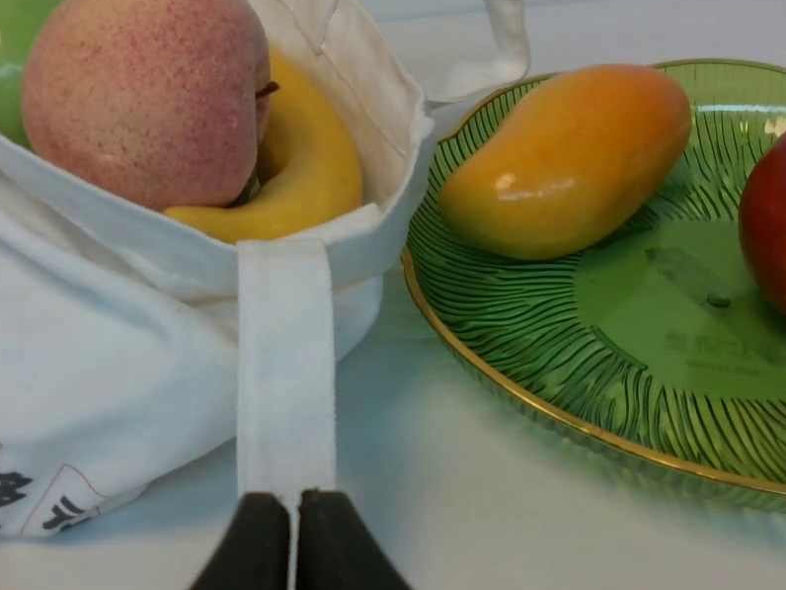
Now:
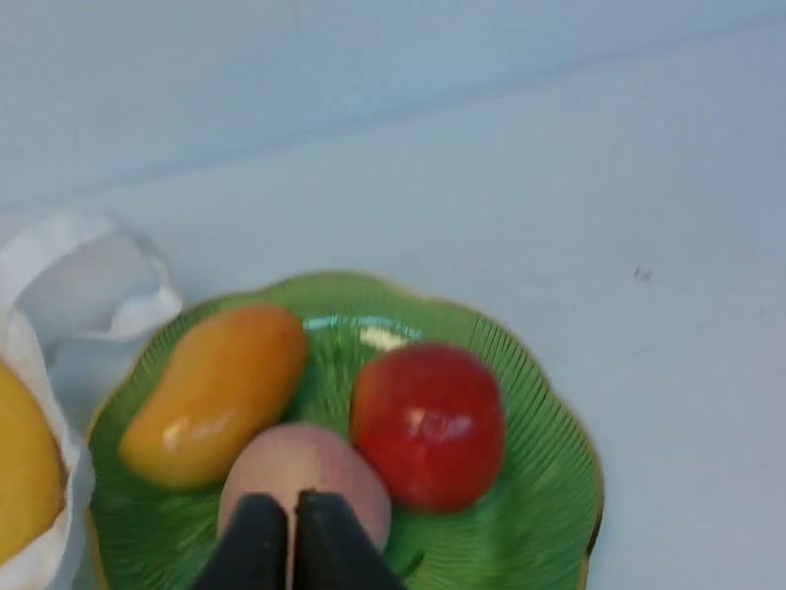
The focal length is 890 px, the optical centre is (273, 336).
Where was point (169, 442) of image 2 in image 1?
[499, 191]
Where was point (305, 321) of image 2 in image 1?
[686, 105]
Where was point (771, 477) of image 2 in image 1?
out of view
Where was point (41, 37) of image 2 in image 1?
out of view
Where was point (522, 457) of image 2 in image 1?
out of view
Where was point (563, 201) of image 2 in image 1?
out of view
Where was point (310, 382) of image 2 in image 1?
[678, 193]
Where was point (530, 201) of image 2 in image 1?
out of view
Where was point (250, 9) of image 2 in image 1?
out of view
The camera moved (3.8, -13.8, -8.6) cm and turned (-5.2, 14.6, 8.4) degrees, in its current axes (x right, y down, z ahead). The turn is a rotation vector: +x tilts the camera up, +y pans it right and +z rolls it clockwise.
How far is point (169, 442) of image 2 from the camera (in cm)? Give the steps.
Match in image 1: (499, 191)
Lens distortion: small
Corrected for the turn = (499, 191) rotated by (5.2, -14.6, -8.4) degrees = (241, 97)
Disparity in y = 97 − 442 = -345 px
Pixels from centre = 97 − 336 = -239 px
Depth = (focal length × move down − pixels from centre × move ahead) / disparity = (890 × (-13.8) − (-239) × (-8.6)) / (-345) = (-12282 − 2055.4) / (-345) = -14337.4 / (-345) = 41.6 cm
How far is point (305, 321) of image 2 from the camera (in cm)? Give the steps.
Match in image 1: (686, 105)
Lens distortion: small
Corrected for the turn = (686, 105) rotated by (5.2, -14.6, -8.4) degrees = (402, -2)
Disparity in y = -2 − 321 = -323 px
Pixels from centre = -2 − 336 = -338 px
Depth = (focal length × move down − pixels from centre × move ahead) / disparity = (890 × (-13.8) − (-338) × (-8.6)) / (-323) = (-12282 − 2906.8) / (-323) = -15188.8 / (-323) = 47.0 cm
